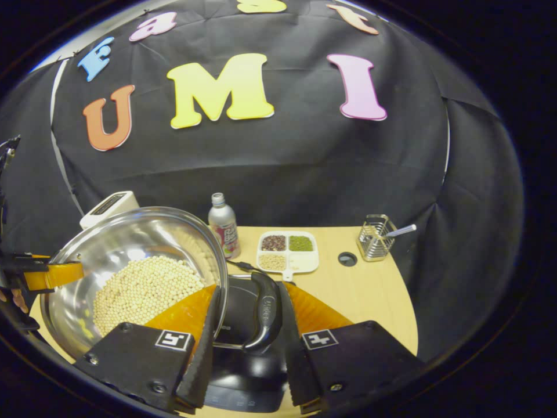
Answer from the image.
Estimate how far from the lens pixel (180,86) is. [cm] Somewhere near 44.9 centimetres.
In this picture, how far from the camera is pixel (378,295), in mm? Approximately 338 millimetres.
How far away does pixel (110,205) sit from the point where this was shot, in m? Maybe 0.427 metres.
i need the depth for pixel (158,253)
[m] I'd estimate 0.214 metres.
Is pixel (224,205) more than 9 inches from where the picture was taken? Yep.
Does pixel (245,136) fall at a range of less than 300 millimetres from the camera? Nope.
